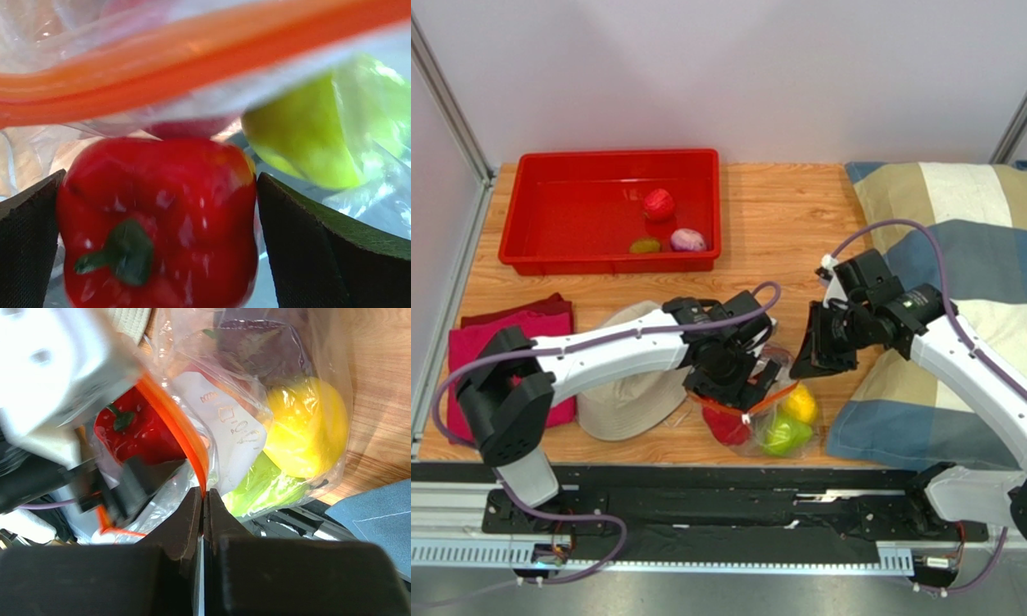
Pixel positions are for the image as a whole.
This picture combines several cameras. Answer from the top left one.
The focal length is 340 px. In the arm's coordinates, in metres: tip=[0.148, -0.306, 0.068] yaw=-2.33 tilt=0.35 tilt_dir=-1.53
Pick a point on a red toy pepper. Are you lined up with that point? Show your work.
Red toy pepper: at (157, 228)
Where the gripper would land: (161, 178)
Error right in the image ≈ -0.010 m
Error up in the image ≈ 0.014 m, after correcting for the viewing angle (in raw pixels, the point is below the landing spot)
Image right, in the arm's axes = (cos(yaw), sin(yaw)) = (cos(-2.33), sin(-2.33)) = (-0.688, -0.725)
Image up, in the arm's axes = (-sin(yaw), cos(yaw)) = (0.725, -0.688)
Move = error right * image right + error up * image up = -0.010 * (-0.688, -0.725) + 0.014 * (0.725, -0.688) = (0.017, -0.002) m
Target = tip + move = (0.148, -0.306) + (0.017, -0.002) = (0.165, -0.308) m
Distance to move = sqrt(0.017^2 + (-0.002)^2) = 0.017 m
Lined up (within 0.02 m)? 0.017 < 0.02, so yes
